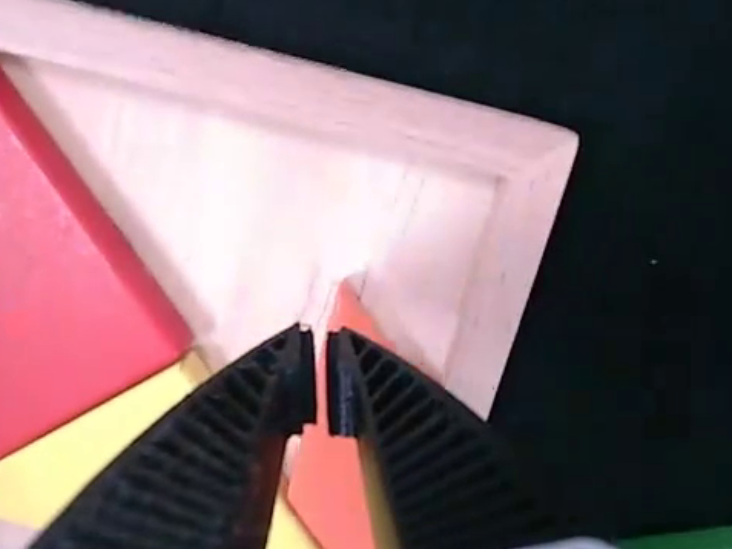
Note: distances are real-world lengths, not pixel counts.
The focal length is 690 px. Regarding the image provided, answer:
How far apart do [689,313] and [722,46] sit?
0.169ft

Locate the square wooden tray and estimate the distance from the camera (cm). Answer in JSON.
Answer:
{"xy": [250, 69], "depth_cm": 12.7}

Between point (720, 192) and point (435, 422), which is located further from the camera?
point (720, 192)

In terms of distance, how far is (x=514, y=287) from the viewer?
0.449 feet

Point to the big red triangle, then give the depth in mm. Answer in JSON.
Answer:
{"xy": [26, 269], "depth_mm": 138}

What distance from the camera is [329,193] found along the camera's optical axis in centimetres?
13.5

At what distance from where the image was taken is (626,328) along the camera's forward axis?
5.52 inches

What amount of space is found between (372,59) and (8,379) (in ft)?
0.321

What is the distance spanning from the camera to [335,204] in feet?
0.445

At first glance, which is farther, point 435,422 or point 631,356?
point 631,356

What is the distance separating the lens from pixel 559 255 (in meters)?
0.137

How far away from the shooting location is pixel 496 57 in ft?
0.413

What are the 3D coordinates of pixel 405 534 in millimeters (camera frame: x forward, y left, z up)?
(85, -5, -32)

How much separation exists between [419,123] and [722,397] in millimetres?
86

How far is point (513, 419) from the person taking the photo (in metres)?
0.149

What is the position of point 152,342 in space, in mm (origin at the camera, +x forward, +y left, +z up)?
(140, 42, -14)

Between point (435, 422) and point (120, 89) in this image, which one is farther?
point (120, 89)

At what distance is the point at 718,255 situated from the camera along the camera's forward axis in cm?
13.4

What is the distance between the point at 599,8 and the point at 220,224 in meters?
0.082
